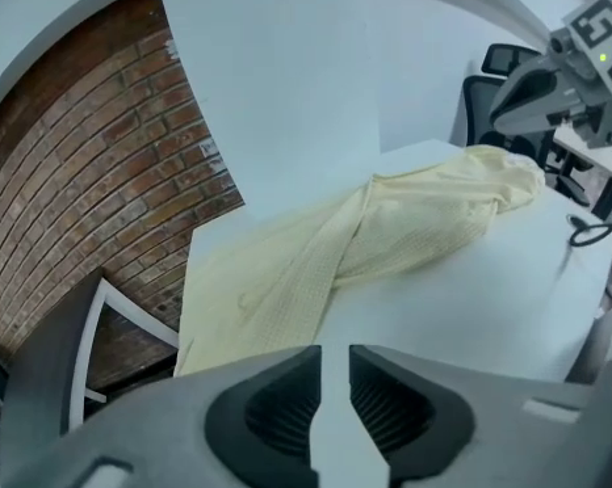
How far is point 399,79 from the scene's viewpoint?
1.860ft

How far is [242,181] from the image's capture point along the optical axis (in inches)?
18.63

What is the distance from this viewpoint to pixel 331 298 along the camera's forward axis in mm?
271

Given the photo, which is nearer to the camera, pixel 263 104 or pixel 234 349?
pixel 234 349

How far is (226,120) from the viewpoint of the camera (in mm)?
380

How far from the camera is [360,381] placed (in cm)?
9.0

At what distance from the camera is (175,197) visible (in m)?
0.621

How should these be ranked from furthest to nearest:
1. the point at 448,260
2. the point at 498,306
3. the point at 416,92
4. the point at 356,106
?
1. the point at 416,92
2. the point at 356,106
3. the point at 448,260
4. the point at 498,306

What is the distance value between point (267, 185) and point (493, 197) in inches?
20.73

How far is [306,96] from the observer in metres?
0.399

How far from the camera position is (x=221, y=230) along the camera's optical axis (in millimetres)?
503

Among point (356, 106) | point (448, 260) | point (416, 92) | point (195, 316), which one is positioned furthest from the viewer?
point (416, 92)

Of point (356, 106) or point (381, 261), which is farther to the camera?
point (356, 106)

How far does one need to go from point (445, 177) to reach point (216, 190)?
0.692 m

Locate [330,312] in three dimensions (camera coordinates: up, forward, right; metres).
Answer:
(-0.093, 0.255, 0.031)

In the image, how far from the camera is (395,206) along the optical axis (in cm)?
37.2

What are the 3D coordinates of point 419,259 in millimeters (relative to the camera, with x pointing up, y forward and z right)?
(-22, 269, 171)

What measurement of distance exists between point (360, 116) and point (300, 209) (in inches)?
11.74

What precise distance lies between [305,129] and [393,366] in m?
0.502

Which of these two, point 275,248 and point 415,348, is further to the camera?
point 275,248

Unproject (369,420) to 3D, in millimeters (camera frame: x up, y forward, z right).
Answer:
(-94, 79, 31)

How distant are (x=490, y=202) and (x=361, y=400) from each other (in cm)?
43.5

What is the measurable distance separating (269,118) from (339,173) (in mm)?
237
